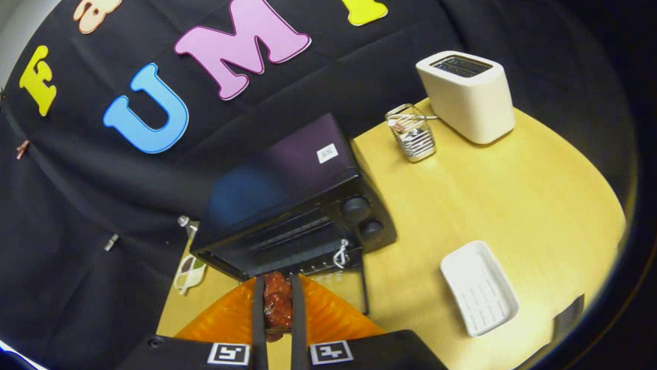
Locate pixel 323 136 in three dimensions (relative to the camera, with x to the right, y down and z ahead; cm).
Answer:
(-0.7, -9.5, 41.9)

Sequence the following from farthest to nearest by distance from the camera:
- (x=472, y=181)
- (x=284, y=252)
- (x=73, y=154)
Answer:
(x=73, y=154), (x=284, y=252), (x=472, y=181)

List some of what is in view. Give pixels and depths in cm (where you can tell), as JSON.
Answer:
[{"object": "glass door", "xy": [349, 289]}, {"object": "wire holder", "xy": [411, 132]}, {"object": "small metal hook", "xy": [342, 252], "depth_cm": 39.4}, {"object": "white pop-up toaster", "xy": [468, 95], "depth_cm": 37.3}, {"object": "white ribbed tray", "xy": [478, 287]}, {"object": "black toaster oven", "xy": [305, 199], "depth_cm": 31.7}]

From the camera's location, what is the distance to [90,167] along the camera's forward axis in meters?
0.617

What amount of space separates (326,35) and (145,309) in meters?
1.378

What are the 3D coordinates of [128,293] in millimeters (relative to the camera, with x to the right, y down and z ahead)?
(-793, 547, 672)

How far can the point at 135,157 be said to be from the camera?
706mm

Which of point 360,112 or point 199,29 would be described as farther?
point 360,112

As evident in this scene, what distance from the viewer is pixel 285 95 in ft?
2.388

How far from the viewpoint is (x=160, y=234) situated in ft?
2.725

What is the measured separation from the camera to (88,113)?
54.5cm

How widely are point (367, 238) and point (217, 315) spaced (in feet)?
1.003

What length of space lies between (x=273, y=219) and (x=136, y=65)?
772 mm

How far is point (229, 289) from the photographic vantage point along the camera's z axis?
0.512 m

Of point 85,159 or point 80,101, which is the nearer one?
point 80,101

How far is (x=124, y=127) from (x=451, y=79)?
0.998m

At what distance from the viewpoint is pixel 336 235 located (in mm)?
462

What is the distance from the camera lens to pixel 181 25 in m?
0.509
